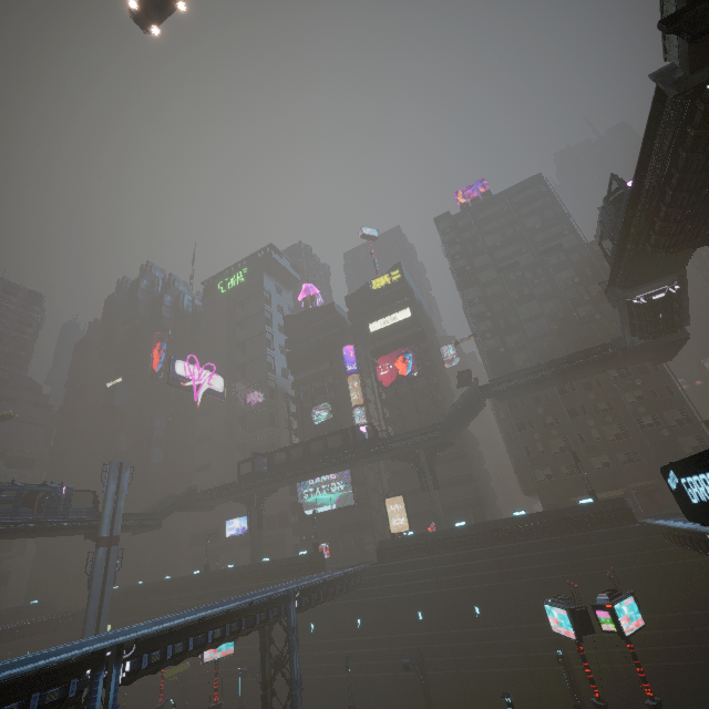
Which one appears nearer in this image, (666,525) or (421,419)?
(666,525)

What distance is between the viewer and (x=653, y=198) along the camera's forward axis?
20953mm

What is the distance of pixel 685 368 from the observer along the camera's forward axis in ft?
257

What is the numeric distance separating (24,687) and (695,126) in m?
36.6

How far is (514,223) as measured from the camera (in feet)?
186

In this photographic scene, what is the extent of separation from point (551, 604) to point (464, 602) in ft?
47.9

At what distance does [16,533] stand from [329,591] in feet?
98.8

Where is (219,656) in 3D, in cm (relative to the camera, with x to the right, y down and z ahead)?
(-1095, 2455, 2883)

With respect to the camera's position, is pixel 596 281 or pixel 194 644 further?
pixel 596 281

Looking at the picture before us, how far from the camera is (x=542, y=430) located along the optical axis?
4459 cm

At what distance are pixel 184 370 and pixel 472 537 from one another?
6000cm

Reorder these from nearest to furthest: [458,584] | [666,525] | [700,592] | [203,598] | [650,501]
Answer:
[666,525] < [700,592] < [458,584] < [650,501] < [203,598]

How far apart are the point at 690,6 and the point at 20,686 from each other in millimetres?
33798

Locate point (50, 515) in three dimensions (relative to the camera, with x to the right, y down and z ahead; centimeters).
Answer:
(-3048, 1616, 3553)

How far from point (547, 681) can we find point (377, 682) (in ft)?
49.4

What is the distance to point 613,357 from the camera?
3522 centimetres

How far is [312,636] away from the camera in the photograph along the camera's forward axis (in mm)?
37781

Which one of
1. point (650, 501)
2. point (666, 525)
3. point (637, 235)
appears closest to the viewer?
point (666, 525)

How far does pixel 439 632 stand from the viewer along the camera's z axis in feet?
107

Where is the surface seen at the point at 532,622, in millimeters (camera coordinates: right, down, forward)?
(15070, 22676, 30047)

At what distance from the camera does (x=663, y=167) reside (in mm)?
19047

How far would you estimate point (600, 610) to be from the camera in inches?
747

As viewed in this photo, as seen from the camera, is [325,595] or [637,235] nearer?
[637,235]
